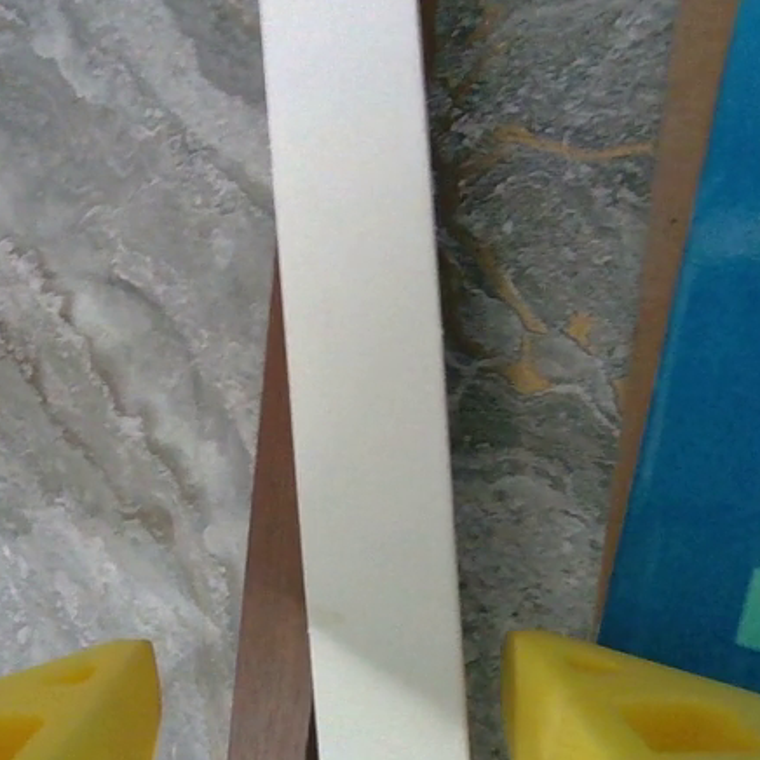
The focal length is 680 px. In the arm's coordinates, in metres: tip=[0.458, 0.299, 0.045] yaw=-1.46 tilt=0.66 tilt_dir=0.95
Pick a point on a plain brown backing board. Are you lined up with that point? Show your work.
Plain brown backing board: pixel (712, 37)
Spot straight below the gripper: (328, 666)
Error right in the picture ~ 0.046 m
Error up in the picture ~ 0.081 m
Picture right, in the arm's axes = (cos(yaw), sin(yaw)) = (cos(-1.46), sin(-1.46)) = (0.111, -0.994)
Picture up, in the arm's axes = (-sin(yaw), cos(yaw)) = (0.994, 0.111)
Move = error right * picture right + error up * picture up = 0.046 * (0.111, -0.994) + 0.081 * (0.994, 0.111) = (0.086, -0.037) m
Goal = tip + move = (0.458, 0.299) + (0.086, -0.037) = (0.544, 0.262) m
Distance to move = sqrt(0.086**2 + (-0.037)**2) = 0.094 m
Lined up (within 0.02 m)? 0.094 >= 0.02, so no
